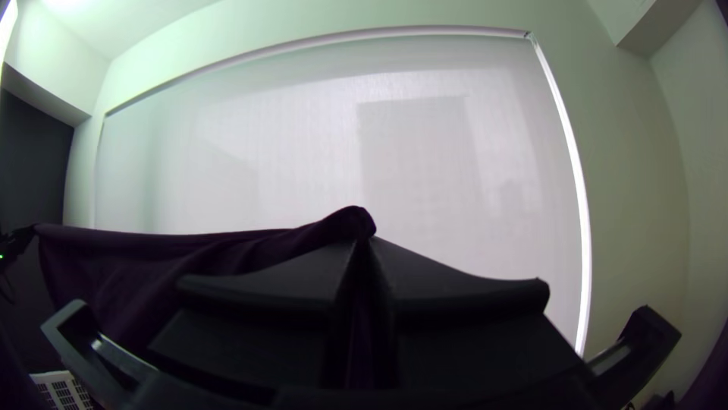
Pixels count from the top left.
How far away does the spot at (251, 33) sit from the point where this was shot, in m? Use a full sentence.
The spot at (251, 33) lies at roughly 0.77 metres from the camera.
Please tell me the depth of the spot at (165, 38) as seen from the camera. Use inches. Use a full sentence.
From where the picture was taken, the spot at (165, 38) is about 33 inches away.
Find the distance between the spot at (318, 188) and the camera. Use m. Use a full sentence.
Relative to the camera, the spot at (318, 188) sits at a depth of 0.63 metres.
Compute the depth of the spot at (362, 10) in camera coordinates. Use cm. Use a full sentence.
In camera coordinates, the spot at (362, 10) has a depth of 76 centimetres.
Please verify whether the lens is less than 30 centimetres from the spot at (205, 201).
No.
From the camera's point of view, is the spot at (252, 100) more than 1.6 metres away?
No.
